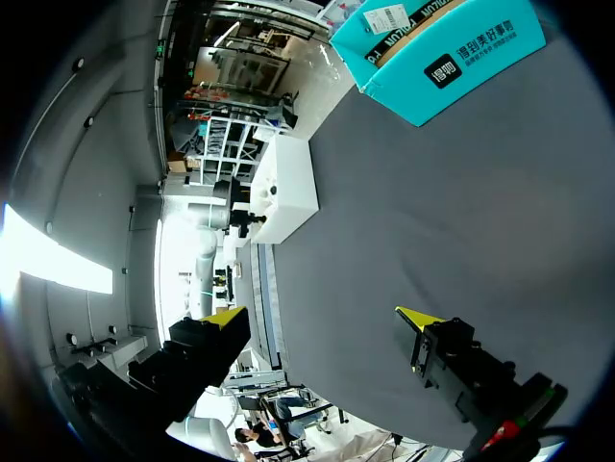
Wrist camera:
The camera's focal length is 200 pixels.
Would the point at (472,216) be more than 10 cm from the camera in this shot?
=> Yes.
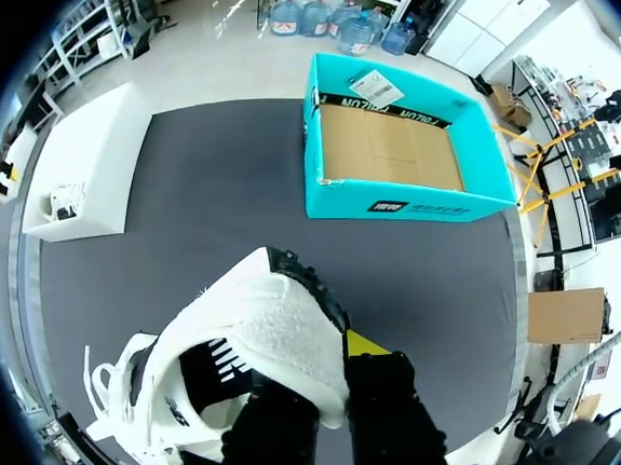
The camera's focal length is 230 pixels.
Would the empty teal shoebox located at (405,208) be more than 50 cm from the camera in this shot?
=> No.
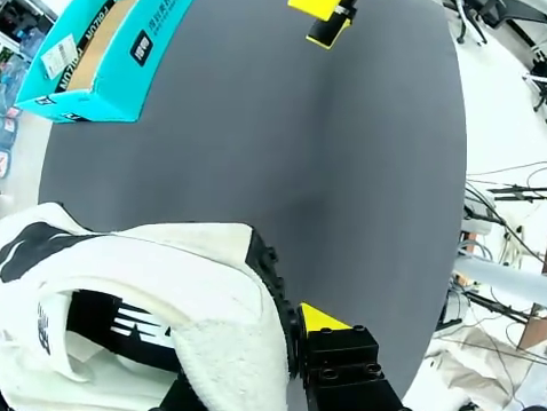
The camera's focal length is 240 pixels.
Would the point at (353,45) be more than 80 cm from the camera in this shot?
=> No.
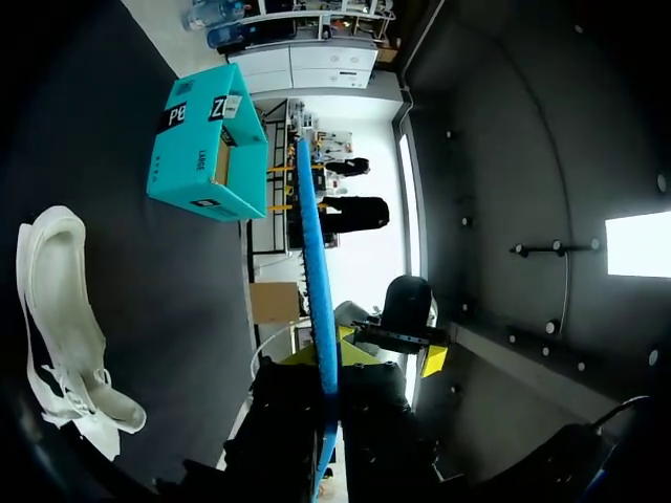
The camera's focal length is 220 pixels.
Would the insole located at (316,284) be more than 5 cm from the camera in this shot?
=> Yes.
